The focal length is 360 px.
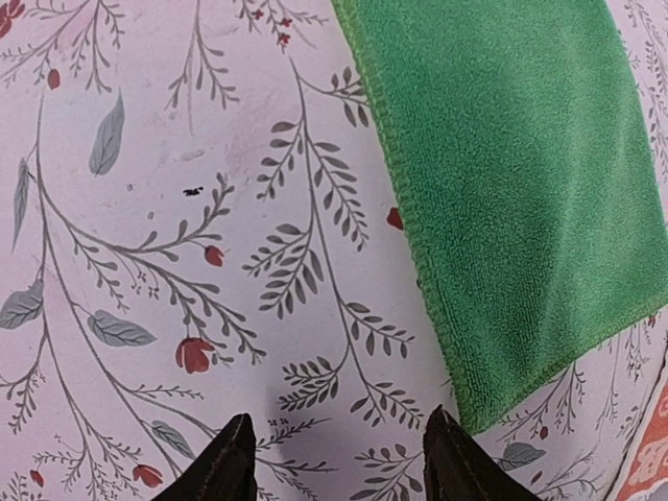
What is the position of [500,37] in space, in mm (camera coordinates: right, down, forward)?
(63, -80, 109)

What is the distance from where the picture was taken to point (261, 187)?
0.104m

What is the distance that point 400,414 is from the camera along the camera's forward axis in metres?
0.118

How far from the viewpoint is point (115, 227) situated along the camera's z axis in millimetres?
95

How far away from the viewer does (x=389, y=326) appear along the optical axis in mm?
115

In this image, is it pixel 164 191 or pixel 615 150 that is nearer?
pixel 164 191

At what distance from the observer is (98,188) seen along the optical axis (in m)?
0.093

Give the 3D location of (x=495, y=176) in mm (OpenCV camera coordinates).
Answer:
(54, -24, 111)

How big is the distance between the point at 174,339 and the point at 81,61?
9.9cm

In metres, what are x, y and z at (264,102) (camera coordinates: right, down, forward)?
(-0.022, -0.045, 0.102)

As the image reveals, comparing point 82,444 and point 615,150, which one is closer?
point 82,444

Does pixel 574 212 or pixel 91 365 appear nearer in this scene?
pixel 91 365

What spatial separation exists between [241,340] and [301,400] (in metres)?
0.028

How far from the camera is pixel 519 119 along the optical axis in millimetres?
112

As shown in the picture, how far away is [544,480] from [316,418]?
0.140 metres

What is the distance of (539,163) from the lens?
11.4 centimetres

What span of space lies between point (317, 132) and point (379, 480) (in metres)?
0.130

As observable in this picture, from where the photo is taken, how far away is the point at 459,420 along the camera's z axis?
0.116 m

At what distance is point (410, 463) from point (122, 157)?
151 mm

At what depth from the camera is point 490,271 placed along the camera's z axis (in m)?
0.112

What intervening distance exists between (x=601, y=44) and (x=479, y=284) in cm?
13.6
